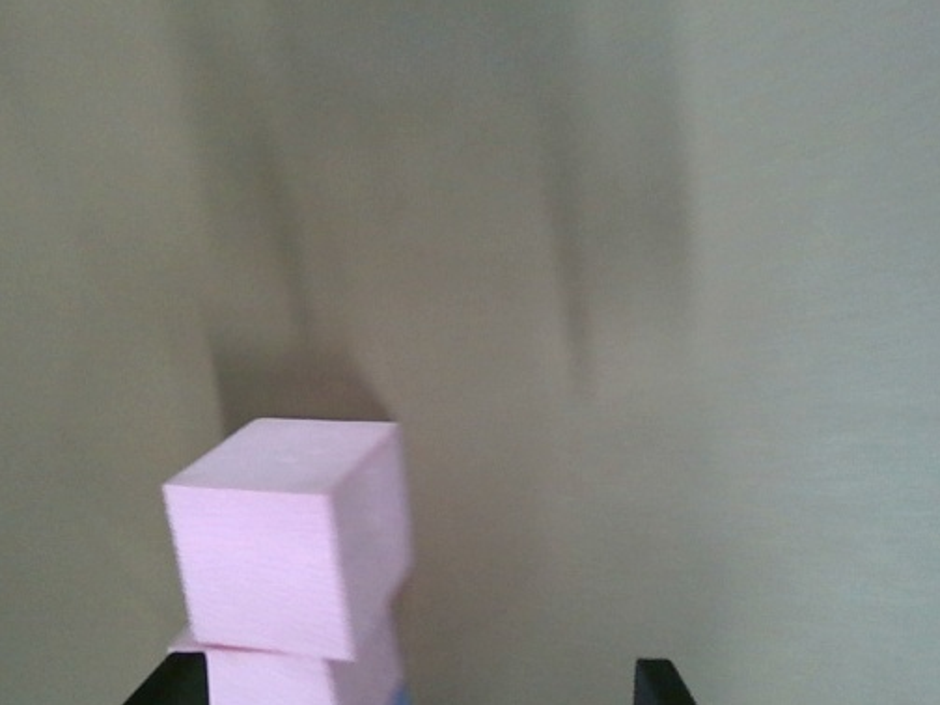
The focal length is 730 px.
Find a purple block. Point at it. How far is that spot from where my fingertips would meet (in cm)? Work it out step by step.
Where the fingertips would meet: pixel (423, 695), depth: about 16.4 cm
Purple block: pixel (290, 517), depth: about 21.8 cm
Ahead = object depth - fingertip depth = 21.8 - 16.4 = 5.4 cm
Right of the fingertips: about -4.4 cm
Down from the fingertips: about -3.3 cm
Straight-line distance = sqrt(ahead^2 + right^2 + down^2) = sqrt(5.4^2 + (-4.4)^2 + (-3.3)^2) = 7.7 cm
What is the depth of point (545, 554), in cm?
26.7
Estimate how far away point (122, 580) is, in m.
0.338
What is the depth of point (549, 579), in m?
0.270
